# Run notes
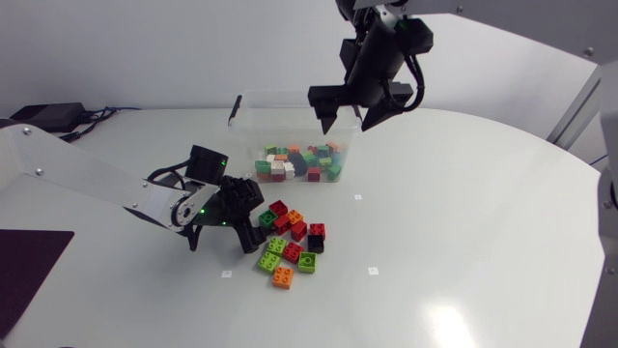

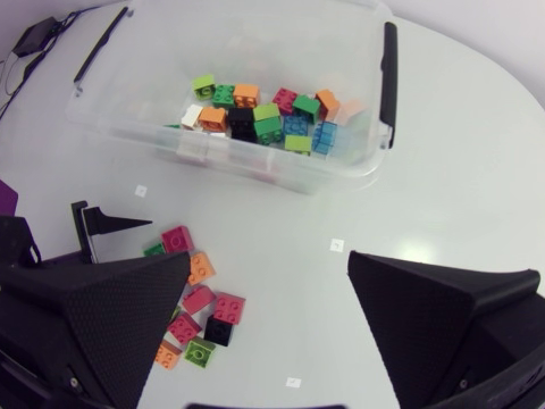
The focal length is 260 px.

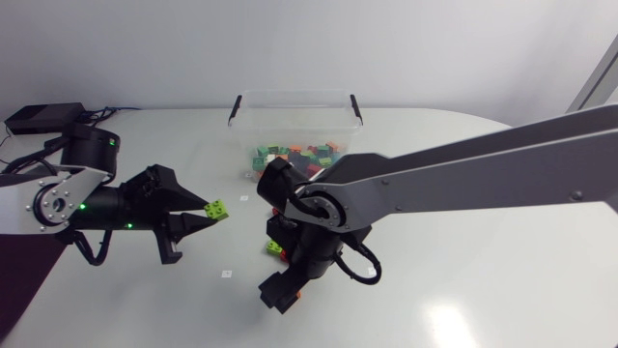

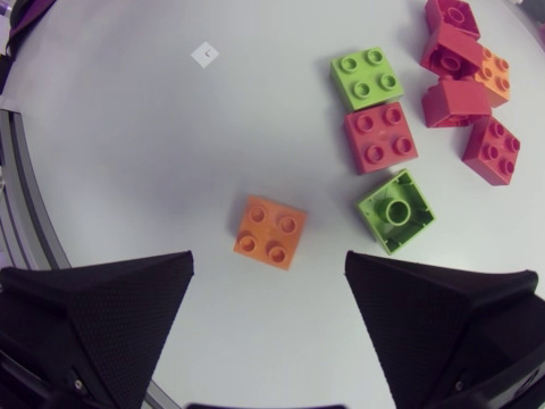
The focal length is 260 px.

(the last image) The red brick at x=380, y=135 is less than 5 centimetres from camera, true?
no
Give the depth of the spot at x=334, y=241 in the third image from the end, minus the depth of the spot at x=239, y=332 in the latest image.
15.6 centimetres
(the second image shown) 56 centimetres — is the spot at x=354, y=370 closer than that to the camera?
yes
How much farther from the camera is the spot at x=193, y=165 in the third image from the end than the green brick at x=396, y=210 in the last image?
22.0 centimetres
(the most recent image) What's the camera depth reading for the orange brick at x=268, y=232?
13.0 centimetres
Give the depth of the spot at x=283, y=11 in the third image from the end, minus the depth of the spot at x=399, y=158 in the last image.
9.3 centimetres
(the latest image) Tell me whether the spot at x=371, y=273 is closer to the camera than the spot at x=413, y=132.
yes
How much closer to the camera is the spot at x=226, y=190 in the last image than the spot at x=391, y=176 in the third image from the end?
16.7 centimetres
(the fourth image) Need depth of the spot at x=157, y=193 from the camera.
16.3 centimetres
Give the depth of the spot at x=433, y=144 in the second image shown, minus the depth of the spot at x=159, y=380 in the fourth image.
15.0 centimetres
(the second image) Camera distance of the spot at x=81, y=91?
18.4 centimetres
